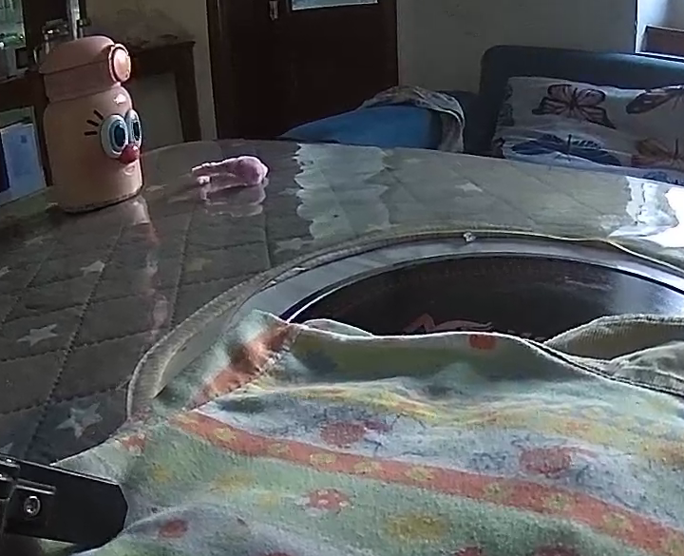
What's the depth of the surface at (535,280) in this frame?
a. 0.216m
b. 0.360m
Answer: b
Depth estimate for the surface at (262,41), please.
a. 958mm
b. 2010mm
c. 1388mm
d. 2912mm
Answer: d
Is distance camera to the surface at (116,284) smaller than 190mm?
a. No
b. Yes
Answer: a
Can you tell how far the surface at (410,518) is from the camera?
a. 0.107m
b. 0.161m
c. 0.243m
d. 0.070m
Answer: b
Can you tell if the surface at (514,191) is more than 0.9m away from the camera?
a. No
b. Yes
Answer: a
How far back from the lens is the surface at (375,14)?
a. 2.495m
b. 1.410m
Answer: a
